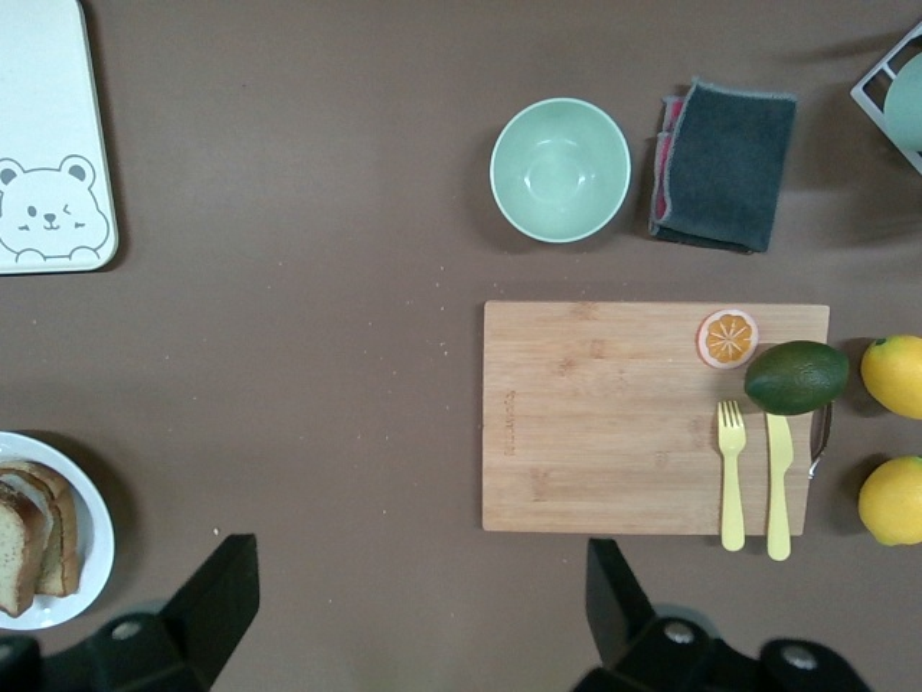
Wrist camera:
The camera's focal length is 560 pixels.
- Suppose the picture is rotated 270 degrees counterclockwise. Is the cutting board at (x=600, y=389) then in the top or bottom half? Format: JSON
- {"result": "bottom"}
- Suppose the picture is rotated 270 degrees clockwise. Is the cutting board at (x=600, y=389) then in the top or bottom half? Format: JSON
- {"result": "top"}
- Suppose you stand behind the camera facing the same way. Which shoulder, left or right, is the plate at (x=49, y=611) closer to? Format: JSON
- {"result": "left"}
